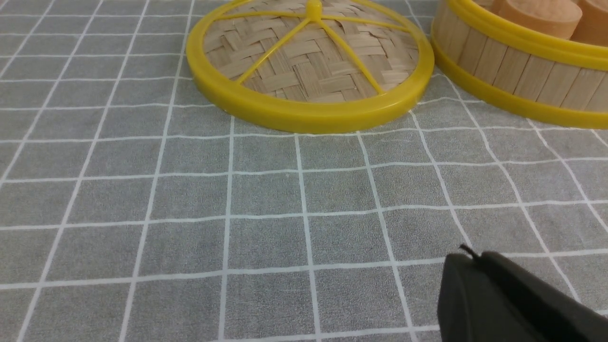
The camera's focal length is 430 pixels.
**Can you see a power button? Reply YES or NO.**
NO

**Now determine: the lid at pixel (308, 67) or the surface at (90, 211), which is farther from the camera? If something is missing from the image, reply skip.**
The lid at pixel (308, 67) is the farther one.

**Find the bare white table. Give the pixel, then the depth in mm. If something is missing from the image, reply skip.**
skip

